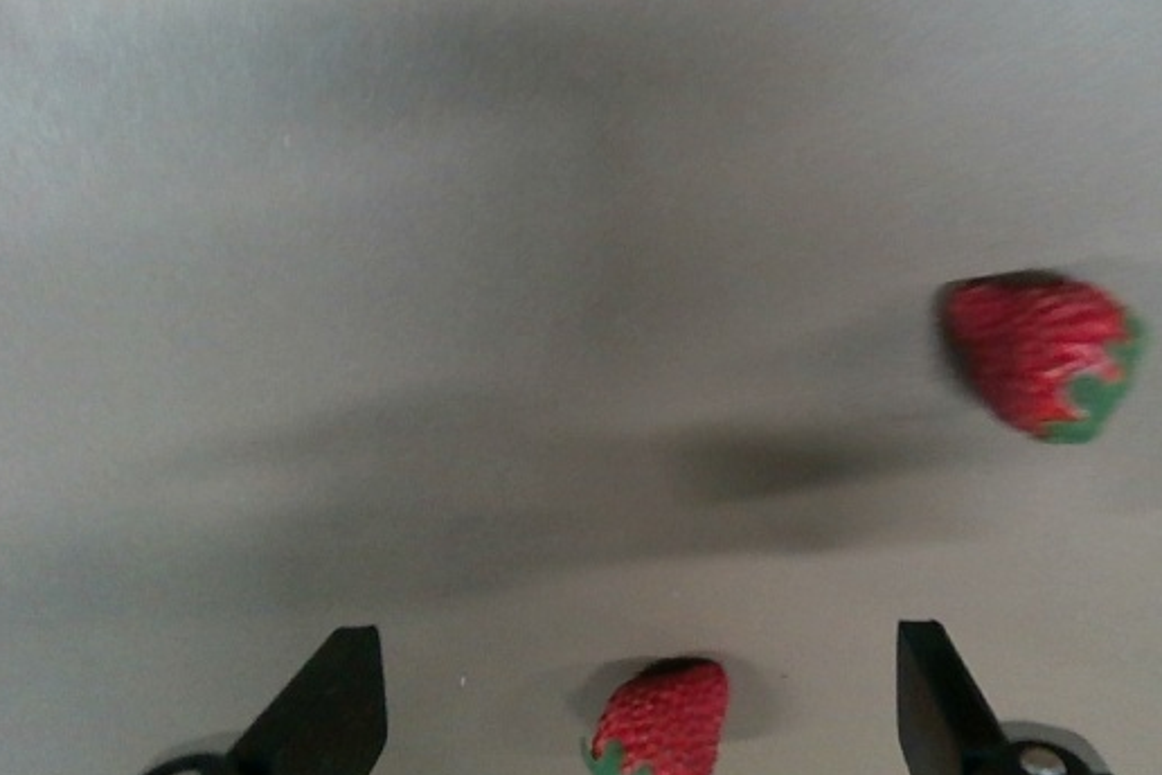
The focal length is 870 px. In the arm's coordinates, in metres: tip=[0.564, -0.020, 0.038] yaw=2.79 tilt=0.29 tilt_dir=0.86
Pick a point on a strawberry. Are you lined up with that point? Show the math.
Strawberry: at (651, 755)
Spot straight below the gripper: (671, 501)
Error right in the image: about -0.003 m
Error up in the image: about -0.056 m
Image right, in the arm's axes = (cos(yaw), sin(yaw)) = (cos(2.79), sin(2.79)) = (-0.939, 0.344)
Image up, in the arm's axes = (-sin(yaw), cos(yaw)) = (-0.344, -0.939)
Move = error right * image right + error up * image up = -0.003 * (-0.939, 0.344) + (-0.056) * (-0.344, -0.939) = (0.022, 0.052) m
New position = tip + move = (0.564, -0.020) + (0.022, 0.052) = (0.586, 0.032) m
Length of the move = sqrt(0.022^2 + 0.052^2) = 0.056 m
Lined up (within 0.02 m)? 0.056 >= 0.02, so no
